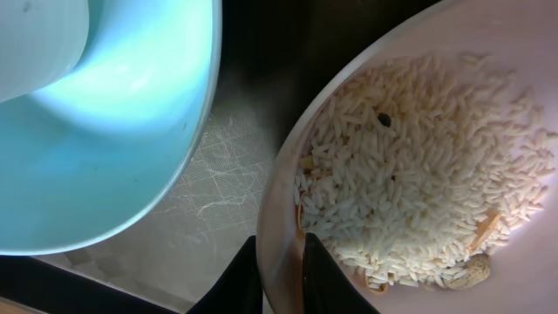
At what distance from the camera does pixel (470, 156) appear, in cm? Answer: It's about 10.4 centimetres away.
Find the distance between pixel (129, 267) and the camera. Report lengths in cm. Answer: Close to 14.0 centimetres.
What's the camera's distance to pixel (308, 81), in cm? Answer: It's roughly 10.2 centimetres from the lens.
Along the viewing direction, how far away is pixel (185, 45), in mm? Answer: About 99 millimetres from the camera.
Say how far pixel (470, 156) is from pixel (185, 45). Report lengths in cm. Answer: Roughly 11.1 centimetres in a straight line.
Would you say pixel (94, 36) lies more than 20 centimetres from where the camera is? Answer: Nope.
